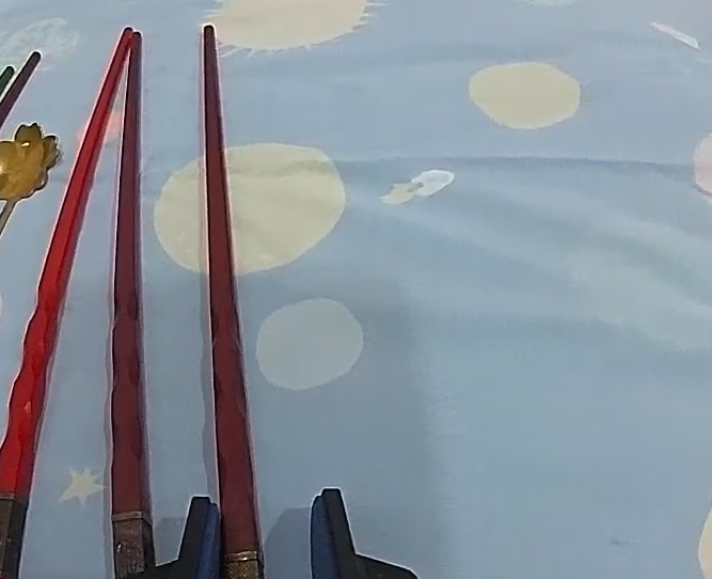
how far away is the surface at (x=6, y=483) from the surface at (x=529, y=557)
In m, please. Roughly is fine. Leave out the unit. 0.11
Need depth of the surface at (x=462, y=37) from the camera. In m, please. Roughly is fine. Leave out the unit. 0.22
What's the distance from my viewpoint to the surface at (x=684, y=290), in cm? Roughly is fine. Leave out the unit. 15
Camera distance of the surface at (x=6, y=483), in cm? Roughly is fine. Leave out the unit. 13
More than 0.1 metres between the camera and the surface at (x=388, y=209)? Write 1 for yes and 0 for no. 1
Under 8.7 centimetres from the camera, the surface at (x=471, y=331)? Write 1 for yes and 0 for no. 0
